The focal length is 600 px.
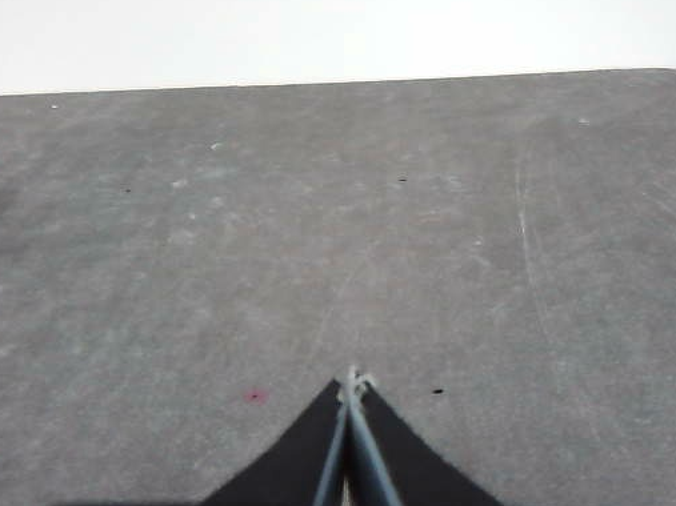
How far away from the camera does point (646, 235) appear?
40.6 cm

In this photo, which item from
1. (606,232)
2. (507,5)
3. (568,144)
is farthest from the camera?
(507,5)

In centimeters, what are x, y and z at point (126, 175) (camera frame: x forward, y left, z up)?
(53.0, 18.3, 6.7)

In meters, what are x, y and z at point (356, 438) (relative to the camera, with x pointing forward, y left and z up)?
(0.105, -0.003, -0.033)

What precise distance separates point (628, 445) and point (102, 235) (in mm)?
362

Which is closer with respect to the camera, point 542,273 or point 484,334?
point 484,334

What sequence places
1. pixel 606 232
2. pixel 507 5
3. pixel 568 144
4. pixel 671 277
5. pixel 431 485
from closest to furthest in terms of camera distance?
1. pixel 431 485
2. pixel 671 277
3. pixel 606 232
4. pixel 568 144
5. pixel 507 5

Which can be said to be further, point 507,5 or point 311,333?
point 507,5

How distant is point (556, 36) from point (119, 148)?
0.500 metres

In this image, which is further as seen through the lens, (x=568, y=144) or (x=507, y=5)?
(x=507, y=5)

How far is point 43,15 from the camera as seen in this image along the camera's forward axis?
691 millimetres

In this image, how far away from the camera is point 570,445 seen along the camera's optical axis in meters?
0.260

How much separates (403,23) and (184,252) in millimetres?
424

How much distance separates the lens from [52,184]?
20.32 inches

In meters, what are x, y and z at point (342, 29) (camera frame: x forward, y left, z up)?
(0.699, -0.005, 0.255)

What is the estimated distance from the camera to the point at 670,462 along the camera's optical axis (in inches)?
9.83

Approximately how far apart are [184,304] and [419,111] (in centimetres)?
37.7

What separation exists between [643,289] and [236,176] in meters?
0.326

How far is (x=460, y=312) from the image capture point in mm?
344

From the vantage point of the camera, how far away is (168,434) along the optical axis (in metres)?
0.277

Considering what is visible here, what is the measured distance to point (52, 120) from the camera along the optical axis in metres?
0.656

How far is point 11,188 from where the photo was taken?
0.514m

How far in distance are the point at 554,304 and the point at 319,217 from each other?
18.2 centimetres
